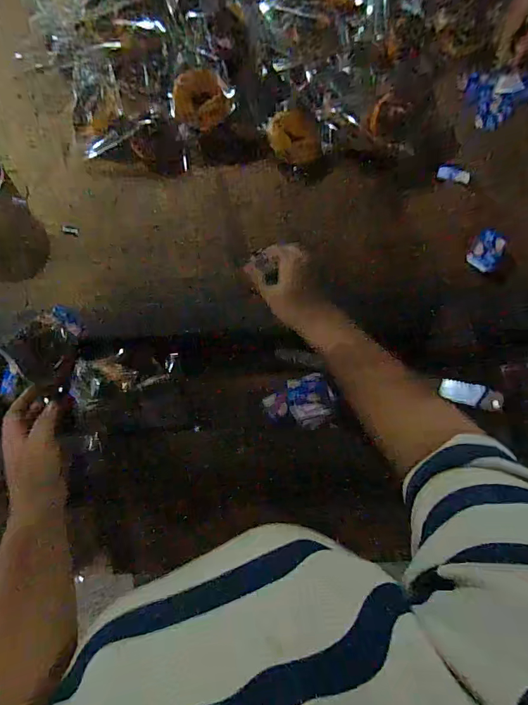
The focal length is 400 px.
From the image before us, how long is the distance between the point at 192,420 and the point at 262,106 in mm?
525

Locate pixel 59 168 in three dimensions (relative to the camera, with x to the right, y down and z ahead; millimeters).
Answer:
(-360, -315, 713)

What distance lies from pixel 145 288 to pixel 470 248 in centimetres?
53.2

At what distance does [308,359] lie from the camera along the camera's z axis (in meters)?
0.622

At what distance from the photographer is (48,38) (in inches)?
29.94

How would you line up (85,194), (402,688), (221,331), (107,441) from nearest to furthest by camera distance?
(402,688)
(107,441)
(221,331)
(85,194)

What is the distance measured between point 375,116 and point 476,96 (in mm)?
246

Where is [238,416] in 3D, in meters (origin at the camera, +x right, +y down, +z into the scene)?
(-0.040, 0.097, 0.579)

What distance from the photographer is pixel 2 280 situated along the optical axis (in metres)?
0.623

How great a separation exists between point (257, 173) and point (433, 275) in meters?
0.350

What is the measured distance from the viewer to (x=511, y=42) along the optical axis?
0.814 meters

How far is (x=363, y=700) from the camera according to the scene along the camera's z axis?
19.8 cm

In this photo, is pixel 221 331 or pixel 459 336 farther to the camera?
pixel 459 336

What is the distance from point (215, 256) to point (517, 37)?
0.645 m

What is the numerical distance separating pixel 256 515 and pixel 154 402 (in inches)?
8.08

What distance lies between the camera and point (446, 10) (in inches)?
32.50

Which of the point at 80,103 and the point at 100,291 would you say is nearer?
the point at 100,291

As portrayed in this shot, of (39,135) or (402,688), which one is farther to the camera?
(39,135)

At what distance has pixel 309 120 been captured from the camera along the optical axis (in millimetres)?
731

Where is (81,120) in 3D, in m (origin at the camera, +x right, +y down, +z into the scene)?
(-0.323, -0.398, 0.727)

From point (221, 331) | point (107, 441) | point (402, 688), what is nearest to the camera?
point (402, 688)

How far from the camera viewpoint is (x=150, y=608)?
31.7 cm

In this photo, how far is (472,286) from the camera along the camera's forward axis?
71.6cm
